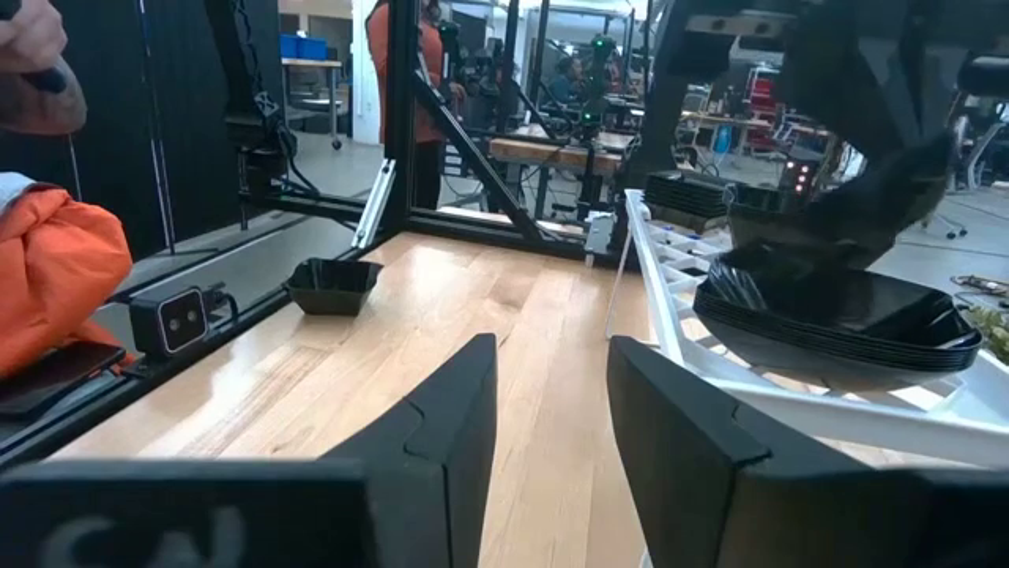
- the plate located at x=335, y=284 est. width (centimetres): 8.4
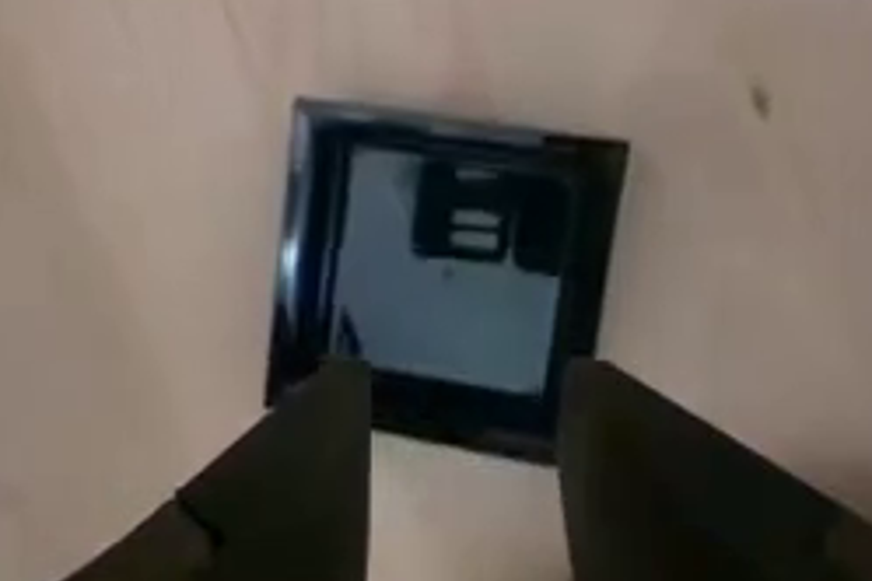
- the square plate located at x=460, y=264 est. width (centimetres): 6.3
